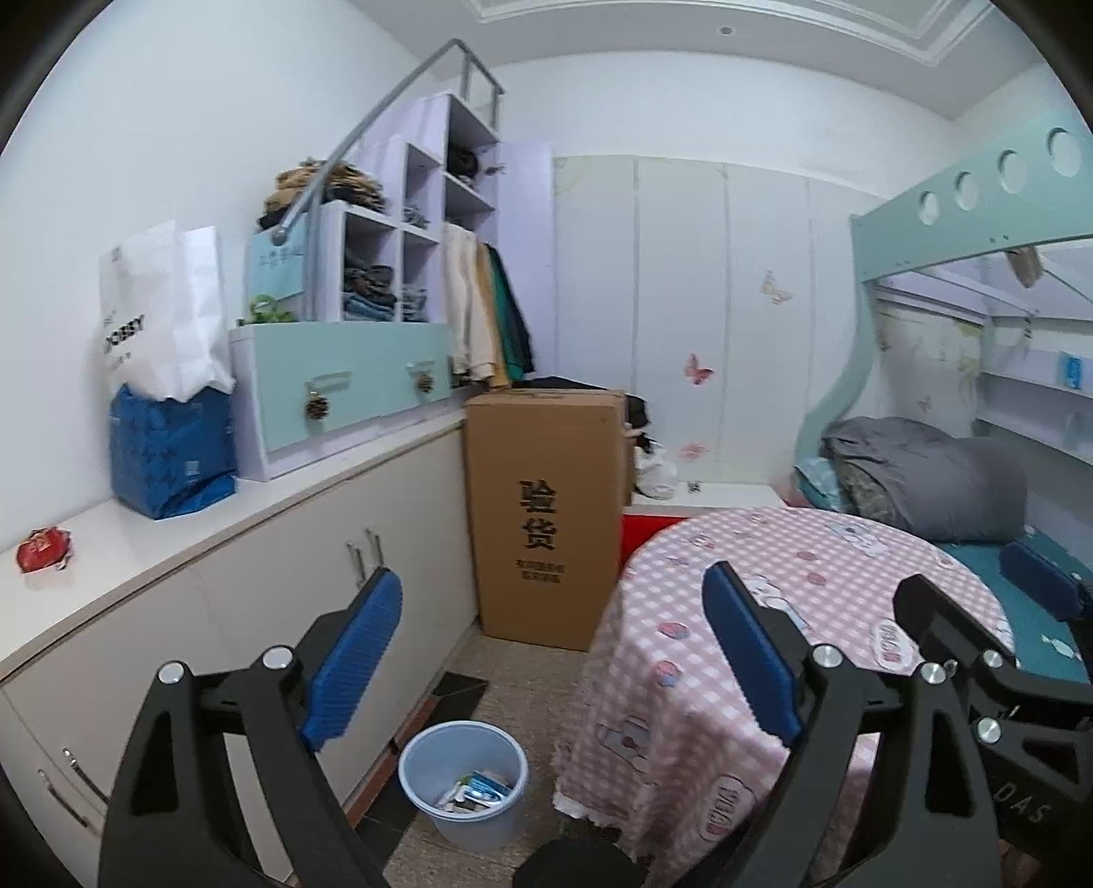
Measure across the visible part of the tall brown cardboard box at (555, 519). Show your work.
Actual size ≈ 45.7 cm
Opposite edges: (470, 522), (621, 517)
Size in pixels = √((621 − 470)² + (522 − 517)²) = 151 px
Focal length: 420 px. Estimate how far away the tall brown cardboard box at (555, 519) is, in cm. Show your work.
Distance from the camera = focal length × actual size / size in pixels = 420 × 45.7 / 151 = 127.1 cm
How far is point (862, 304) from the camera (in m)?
1.37
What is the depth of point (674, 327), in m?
1.64
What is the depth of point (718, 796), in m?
0.25
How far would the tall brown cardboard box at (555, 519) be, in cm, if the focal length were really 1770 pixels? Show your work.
Distance from the camera = focal length × actual size / size in pixels = 1770 × 45.7 / 151 = 535.7 cm
